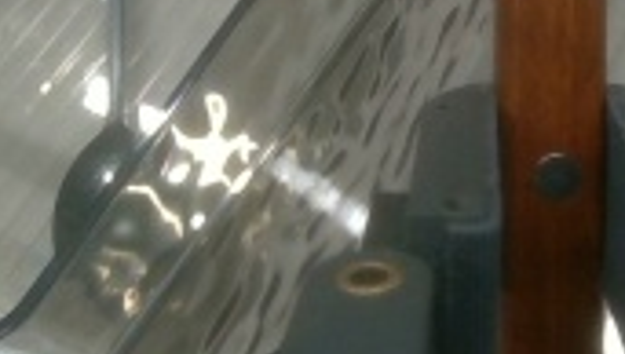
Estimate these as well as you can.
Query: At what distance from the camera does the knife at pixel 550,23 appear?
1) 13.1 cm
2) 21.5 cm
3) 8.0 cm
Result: 3) 8.0 cm
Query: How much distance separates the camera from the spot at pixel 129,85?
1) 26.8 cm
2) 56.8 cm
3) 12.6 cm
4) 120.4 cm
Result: 1) 26.8 cm
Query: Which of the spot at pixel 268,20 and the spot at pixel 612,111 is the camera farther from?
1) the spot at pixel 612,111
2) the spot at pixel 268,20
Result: 2) the spot at pixel 268,20
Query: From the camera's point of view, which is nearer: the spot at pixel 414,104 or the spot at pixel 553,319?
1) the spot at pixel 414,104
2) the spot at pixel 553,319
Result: 2) the spot at pixel 553,319
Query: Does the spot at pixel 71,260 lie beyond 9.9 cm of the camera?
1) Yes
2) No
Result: 1) Yes
